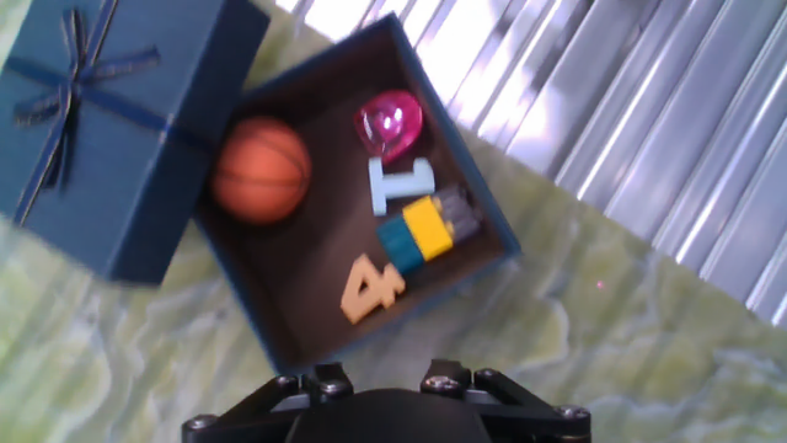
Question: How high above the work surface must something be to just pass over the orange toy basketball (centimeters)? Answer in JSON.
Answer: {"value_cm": 6.2}

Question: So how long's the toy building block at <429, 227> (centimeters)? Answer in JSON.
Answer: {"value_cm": 5.8}

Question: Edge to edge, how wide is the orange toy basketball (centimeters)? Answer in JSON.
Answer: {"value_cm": 5.1}

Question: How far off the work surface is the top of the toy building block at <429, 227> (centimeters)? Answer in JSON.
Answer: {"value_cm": 3.2}

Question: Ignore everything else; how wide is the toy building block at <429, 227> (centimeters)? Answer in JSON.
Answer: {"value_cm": 3.6}

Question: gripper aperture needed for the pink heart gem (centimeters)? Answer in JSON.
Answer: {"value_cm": 4.3}

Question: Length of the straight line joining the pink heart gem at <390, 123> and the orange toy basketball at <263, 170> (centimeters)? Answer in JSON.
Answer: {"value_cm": 8.9}

